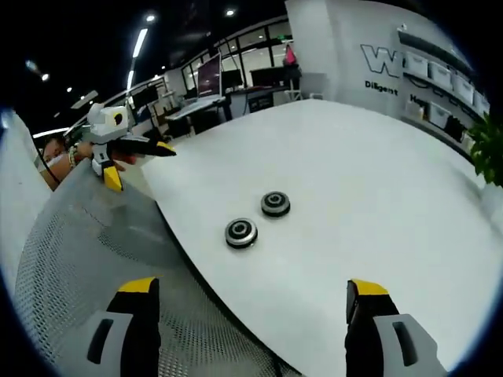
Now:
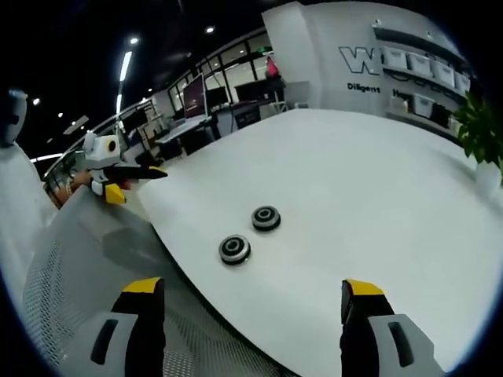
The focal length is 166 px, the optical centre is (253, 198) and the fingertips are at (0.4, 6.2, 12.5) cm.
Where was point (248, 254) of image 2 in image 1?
[255, 239]
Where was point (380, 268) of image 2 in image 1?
[385, 267]
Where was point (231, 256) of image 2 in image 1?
[237, 239]
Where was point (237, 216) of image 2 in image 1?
[245, 200]
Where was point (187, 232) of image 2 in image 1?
[192, 212]
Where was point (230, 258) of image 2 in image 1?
[236, 242]
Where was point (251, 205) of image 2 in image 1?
[260, 190]
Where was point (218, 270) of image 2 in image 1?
[222, 253]
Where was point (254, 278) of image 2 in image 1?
[259, 266]
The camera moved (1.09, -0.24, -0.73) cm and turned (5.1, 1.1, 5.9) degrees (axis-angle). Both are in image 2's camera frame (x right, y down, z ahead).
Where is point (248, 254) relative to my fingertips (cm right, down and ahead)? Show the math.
Same point in image 1: (255, 239)
Lens distortion: small
Corrected for the turn = (255, 239) rotated by (-5.1, -1.1, -5.9) degrees = (257, 255)
Parallax in x = 257 - 248 = 9 px, too small to triangulate
Depth ≈ 21.1 cm
Right of the camera ≈ -0.7 cm
Down from the camera ≈ 7.4 cm
From the fingertips = (right, down, depth) - fingertips = (-0.7, 7.4, 21.1) - (0.4, 6.2, 12.5) = (-1.1, 1.2, 8.6) cm
Would closing now pinch that exact spot? no
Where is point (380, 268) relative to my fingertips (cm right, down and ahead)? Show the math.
Same point in image 1: (385, 267)
Lens distortion: too large to triangulate
Depth ≈ 14.9 cm
Right of the camera ≈ 15.8 cm
Down from the camera ≈ 8.7 cm
From the fingertips = (right, down, depth) - fingertips = (15.8, 8.7, 14.9) - (0.4, 6.2, 12.5) = (15.4, 2.5, 2.4) cm
Would closing now pinch that exact spot? no
